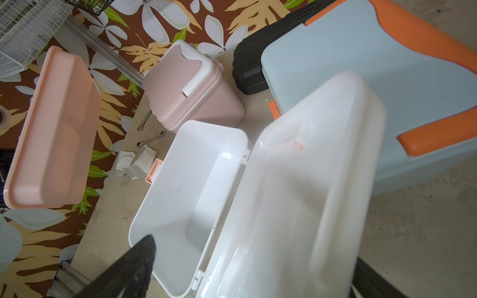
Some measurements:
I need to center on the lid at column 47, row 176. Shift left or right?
Left
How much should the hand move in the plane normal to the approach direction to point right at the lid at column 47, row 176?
Left: 9.8 inches and down: 1.6 inches
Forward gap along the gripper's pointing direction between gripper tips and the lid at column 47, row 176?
Around 4.5 inches
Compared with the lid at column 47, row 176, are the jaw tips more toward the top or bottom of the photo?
Bottom
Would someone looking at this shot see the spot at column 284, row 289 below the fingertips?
Yes
